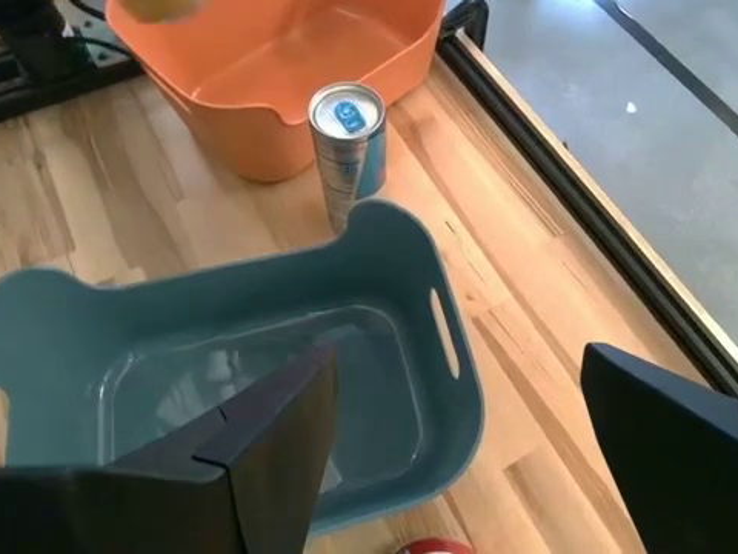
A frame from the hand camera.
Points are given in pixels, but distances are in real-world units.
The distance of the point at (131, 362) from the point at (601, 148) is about 1559 millimetres.
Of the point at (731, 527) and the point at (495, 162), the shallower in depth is the point at (731, 527).
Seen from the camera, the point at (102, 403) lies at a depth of 391 millimetres.
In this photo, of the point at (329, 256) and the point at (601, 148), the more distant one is the point at (601, 148).
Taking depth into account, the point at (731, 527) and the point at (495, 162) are 462 millimetres apart.
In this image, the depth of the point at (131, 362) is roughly 409 millimetres.
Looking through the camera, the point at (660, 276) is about 406 millimetres away.
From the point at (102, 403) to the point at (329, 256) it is 203 millimetres.
